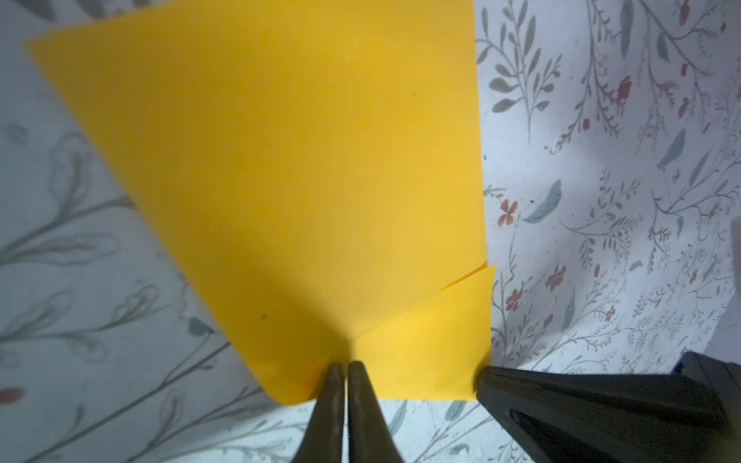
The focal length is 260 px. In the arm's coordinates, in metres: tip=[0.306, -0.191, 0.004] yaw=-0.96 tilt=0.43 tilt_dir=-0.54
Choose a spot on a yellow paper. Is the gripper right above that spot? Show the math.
Yellow paper: at (281, 124)
Where the gripper would land: (342, 370)
Gap right in the image ≈ -0.016 m
Gap up in the image ≈ 0.081 m
Image right, in the arm's axes = (cos(yaw), sin(yaw)) = (cos(-0.96), sin(-0.96)) = (0.574, -0.819)
Image up, in the arm's axes = (-sin(yaw), cos(yaw)) = (0.819, 0.574)
Move = gap right × image right + gap up × image up = -0.016 × (0.574, -0.819) + 0.081 × (0.819, 0.574) = (0.057, 0.060) m
Goal = tip + move = (0.306, -0.191) + (0.057, 0.060) = (0.363, -0.131) m
Length of the move = √(0.057² + 0.060²) = 0.083 m
Lined up (within 0.02 m)? 0.083 ≥ 0.02, so no
